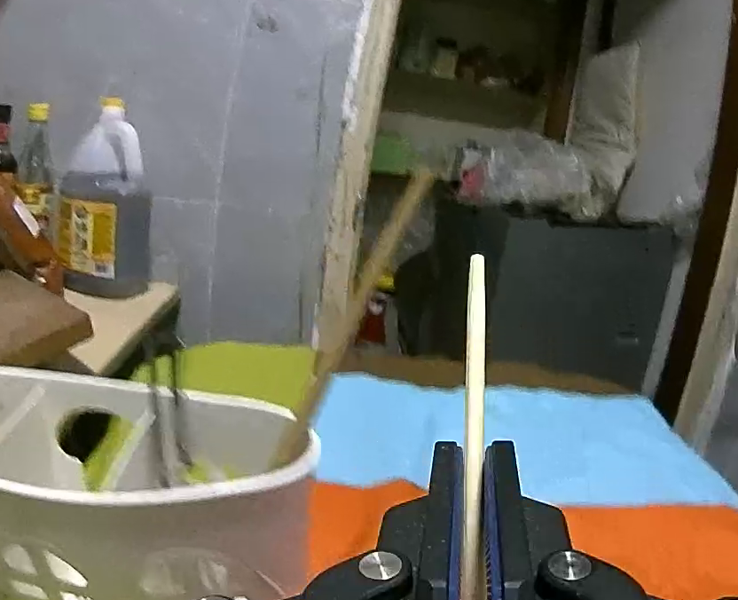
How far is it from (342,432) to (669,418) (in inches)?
33.84

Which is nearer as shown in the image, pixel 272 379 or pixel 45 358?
pixel 45 358

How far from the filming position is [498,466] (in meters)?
0.10

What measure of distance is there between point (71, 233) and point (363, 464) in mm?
518

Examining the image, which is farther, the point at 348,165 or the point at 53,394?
the point at 348,165

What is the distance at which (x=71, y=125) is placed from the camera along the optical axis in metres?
0.68

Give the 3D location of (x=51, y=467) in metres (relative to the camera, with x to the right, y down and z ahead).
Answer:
(-0.144, 0.070, 0.204)

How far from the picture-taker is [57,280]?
610mm

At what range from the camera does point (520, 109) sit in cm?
196.8

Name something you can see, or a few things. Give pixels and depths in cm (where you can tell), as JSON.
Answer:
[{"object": "white perforated utensil basket", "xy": [109, 518], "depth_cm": 13.7}, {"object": "pale wooden chopstick", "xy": [474, 359]}, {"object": "doorway", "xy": [553, 119], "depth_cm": 191.7}]

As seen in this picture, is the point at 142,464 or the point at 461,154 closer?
the point at 142,464

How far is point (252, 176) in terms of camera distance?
725mm

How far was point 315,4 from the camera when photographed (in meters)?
0.67

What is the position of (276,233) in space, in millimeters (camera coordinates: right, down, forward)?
(-131, -91, 751)

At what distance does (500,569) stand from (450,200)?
5.023 feet

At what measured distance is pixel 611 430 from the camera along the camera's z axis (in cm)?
44.3

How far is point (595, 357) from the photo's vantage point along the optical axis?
1.26m

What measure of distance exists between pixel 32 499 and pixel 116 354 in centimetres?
40.7
